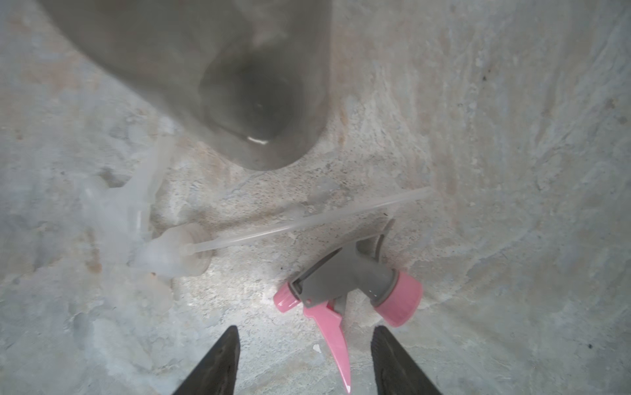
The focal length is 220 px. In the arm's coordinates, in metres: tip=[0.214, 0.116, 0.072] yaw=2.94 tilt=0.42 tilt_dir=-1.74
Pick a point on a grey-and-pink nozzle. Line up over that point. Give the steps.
Grey-and-pink nozzle: at (352, 279)
Going straight down, the gripper lands at: (308, 290)
Offset right in the picture ≈ 0.027 m
Offset up in the picture ≈ 0.007 m
Picture right, in the arm's axes = (cos(yaw), sin(yaw)) = (cos(2.94), sin(2.94)) = (-0.980, 0.200)
Picture up, in the arm's axes = (-sin(yaw), cos(yaw)) = (-0.200, -0.980)
Move = offset right × picture right + offset up × picture up = 0.027 × (-0.980, 0.200) + 0.007 × (-0.200, -0.980) = (-0.028, -0.001) m
Target = tip + move = (0.214, 0.116) + (-0.028, -0.001) = (0.186, 0.115) m
Length of the move = √((-0.028)² + (-0.001)²) = 0.028 m
Lined up before moving (within 0.02 m)? 0.028 ≥ 0.02, so no
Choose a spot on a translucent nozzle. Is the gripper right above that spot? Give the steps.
Translucent nozzle: at (143, 223)
Going straight down, the gripper lands at: (308, 290)
Offset right in the picture ≈ -0.109 m
Offset up in the picture ≈ 0.040 m
Picture right, in the arm's axes = (cos(yaw), sin(yaw)) = (cos(2.94), sin(2.94)) = (-0.980, 0.200)
Picture up, in the arm's axes = (-sin(yaw), cos(yaw)) = (-0.200, -0.980)
Move = offset right × picture right + offset up × picture up = -0.109 × (-0.980, 0.200) + 0.040 × (-0.200, -0.980) = (0.099, -0.061) m
Target = tip + move = (0.214, 0.116) + (0.099, -0.061) = (0.313, 0.055) m
Length of the move = √(0.099² + (-0.061)²) = 0.116 m
Lined up (within 0.02 m)? 0.116 ≥ 0.02, so no
